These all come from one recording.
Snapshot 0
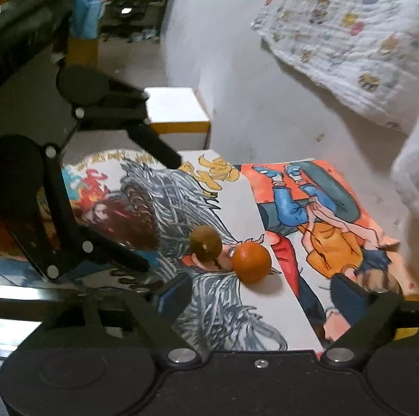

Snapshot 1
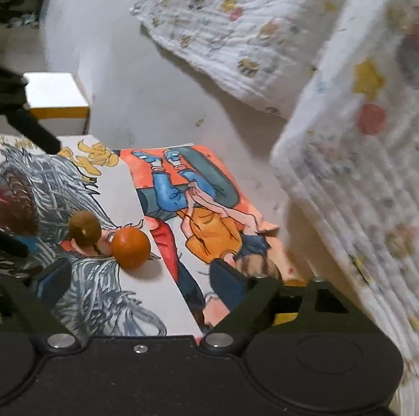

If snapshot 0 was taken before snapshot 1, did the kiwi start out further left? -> No.
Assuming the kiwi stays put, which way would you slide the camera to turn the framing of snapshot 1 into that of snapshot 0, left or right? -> Left.
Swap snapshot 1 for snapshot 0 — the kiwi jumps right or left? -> Right.
